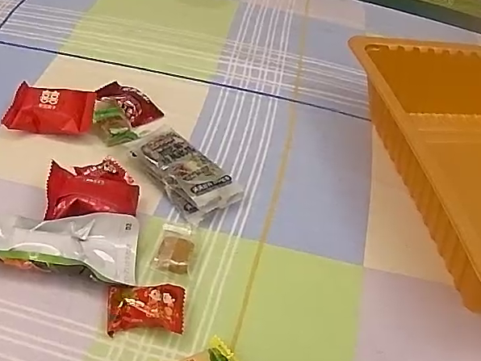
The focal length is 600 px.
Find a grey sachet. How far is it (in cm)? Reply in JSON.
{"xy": [189, 174], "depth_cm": 41.2}
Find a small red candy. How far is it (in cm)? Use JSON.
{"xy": [144, 310], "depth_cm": 33.6}
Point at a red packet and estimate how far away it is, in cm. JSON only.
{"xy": [48, 108], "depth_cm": 44.7}
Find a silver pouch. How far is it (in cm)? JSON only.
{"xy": [52, 247], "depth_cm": 35.3}
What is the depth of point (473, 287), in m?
0.361
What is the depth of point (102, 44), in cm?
55.9
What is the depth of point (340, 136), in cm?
49.7
